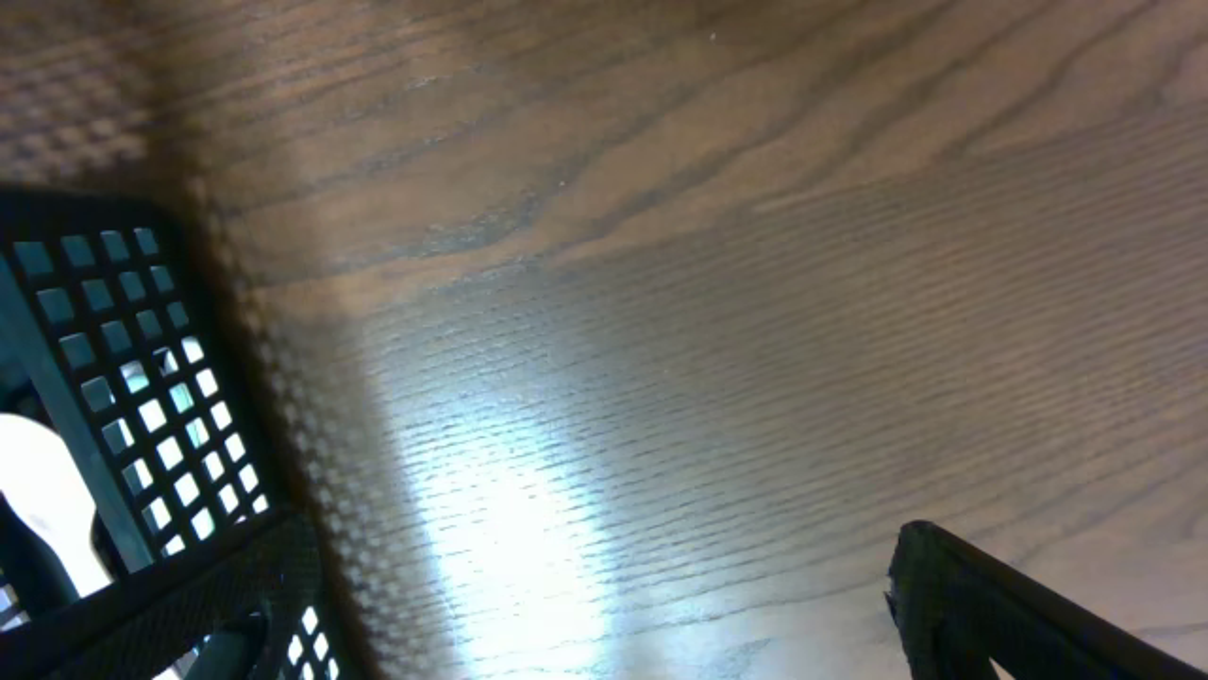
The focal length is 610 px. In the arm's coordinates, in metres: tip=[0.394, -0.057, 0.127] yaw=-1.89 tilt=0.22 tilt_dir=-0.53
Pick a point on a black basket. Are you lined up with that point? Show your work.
Black basket: pixel (110, 323)
Spot straight below the gripper: (583, 350)
Gap right in the picture: about -0.132 m
Gap up in the picture: about 0.022 m
Picture right, in the arm's axes = (cos(yaw), sin(yaw)) = (cos(-1.89), sin(-1.89)) = (-0.314, -0.949)
Picture up, in the arm's axes = (-sin(yaw), cos(yaw)) = (0.949, -0.314)
Move = gap right * picture right + gap up * picture up = -0.132 * (-0.314, -0.949) + 0.022 * (0.949, -0.314) = (0.062, 0.118) m
New position = tip + move = (0.394, -0.057) + (0.062, 0.118) = (0.456, 0.061) m
Length of the move = sqrt(0.062^2 + 0.118^2) = 0.133 m
Lined up (within 0.02 m)? 0.133 >= 0.02, so no
